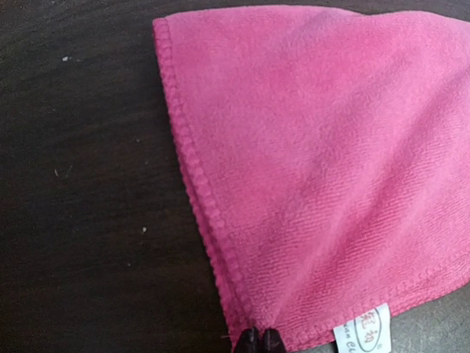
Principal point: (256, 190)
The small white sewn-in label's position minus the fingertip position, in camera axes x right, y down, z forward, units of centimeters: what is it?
(4.1, 0.6, 0.8)
